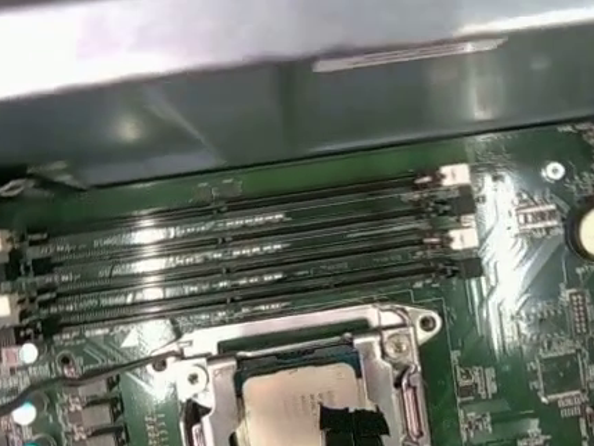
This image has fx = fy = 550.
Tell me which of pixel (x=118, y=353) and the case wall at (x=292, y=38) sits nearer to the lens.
It's the case wall at (x=292, y=38).
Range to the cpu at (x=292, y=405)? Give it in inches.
Around 7.3 in.
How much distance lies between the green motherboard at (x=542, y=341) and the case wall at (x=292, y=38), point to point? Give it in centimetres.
The distance is about 18.4 cm.
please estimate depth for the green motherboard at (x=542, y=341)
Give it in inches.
Its depth is about 7.6 in.
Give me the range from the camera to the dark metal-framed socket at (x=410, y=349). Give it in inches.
That's 7.4 in.
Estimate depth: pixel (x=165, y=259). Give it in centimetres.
Around 19.2 cm.
